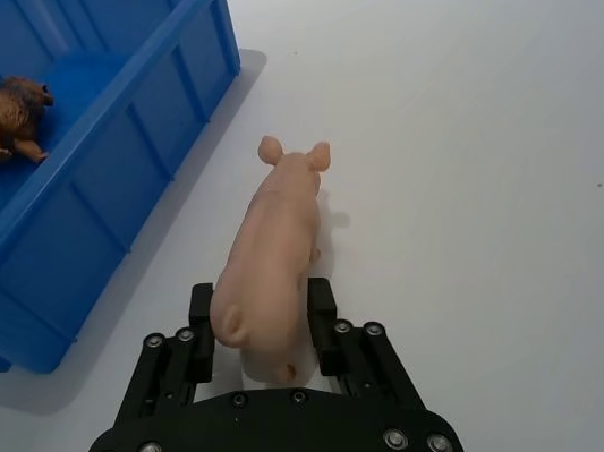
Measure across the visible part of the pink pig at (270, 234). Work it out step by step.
Physical size ≈ 9.7 cm
Opposite edges: (258, 380), (278, 141)
Size in pixels = √((278 − 258)² + (380 − 141)²) = 240 px
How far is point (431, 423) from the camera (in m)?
0.101
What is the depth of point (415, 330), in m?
0.173
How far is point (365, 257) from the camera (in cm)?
19.6
